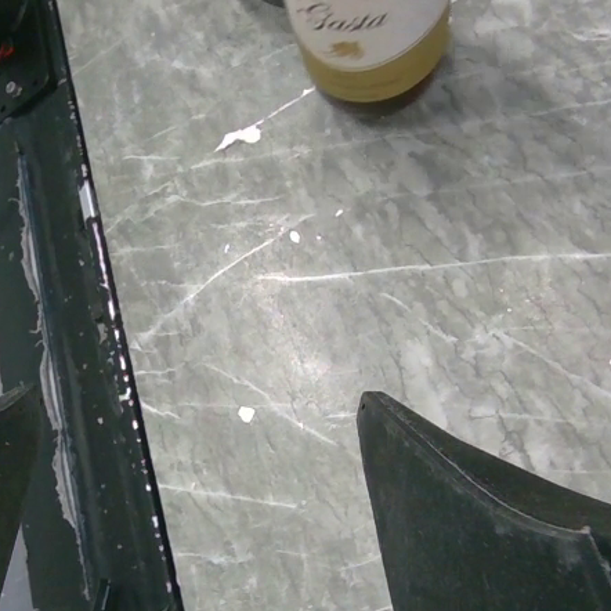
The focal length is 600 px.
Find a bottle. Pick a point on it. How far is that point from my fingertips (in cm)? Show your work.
Where the fingertips would meet: pixel (196, 404), depth ≈ 14.9 cm
Bottle: pixel (373, 42), depth ≈ 28.0 cm
Forward = object depth - fingertip depth = 28.0 - 14.9 = 13.1 cm
Right of the fingertips ≈ 7.8 cm
Down from the fingertips ≈ -15.3 cm
Distance = √(forward² + right² + down²) = √(13.1² + 7.8² + (-15.3)²) = 21.6 cm
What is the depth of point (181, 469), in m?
0.363
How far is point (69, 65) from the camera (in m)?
0.493
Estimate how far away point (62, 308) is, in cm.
44.1
